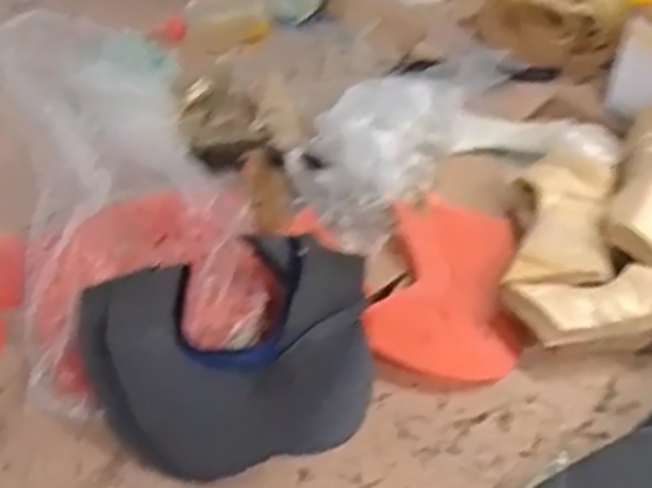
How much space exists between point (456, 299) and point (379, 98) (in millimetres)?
204

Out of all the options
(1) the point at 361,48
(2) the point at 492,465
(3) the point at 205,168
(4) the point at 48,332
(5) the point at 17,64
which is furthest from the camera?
(1) the point at 361,48

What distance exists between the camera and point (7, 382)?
0.66 m

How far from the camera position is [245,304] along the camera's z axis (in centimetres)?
70.4

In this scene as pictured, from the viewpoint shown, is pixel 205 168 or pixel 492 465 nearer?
pixel 492 465

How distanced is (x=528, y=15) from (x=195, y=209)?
445 mm

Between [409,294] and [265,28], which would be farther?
[265,28]

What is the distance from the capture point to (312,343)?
63.7cm

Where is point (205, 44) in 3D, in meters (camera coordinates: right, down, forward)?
(-0.144, -0.237, 1.109)

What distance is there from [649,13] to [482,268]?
0.31 metres

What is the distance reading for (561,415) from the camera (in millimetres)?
651

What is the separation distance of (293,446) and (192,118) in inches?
17.11

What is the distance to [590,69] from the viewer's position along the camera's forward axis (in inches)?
39.12

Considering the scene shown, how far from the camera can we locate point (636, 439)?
590 mm

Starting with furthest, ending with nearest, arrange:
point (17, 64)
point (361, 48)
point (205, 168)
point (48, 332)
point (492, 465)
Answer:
point (361, 48) > point (205, 168) > point (17, 64) > point (48, 332) > point (492, 465)

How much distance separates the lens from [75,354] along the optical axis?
25.47 inches

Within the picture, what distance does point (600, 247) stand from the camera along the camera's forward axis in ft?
2.50

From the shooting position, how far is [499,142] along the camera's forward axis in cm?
91.9

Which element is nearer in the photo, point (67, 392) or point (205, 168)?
point (67, 392)

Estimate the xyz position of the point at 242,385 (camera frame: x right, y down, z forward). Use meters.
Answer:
(-0.056, 0.095, 0.634)

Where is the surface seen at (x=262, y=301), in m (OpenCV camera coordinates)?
(-0.049, 0.043, 0.714)

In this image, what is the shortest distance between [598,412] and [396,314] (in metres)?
0.16

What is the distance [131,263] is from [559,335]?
1.092ft
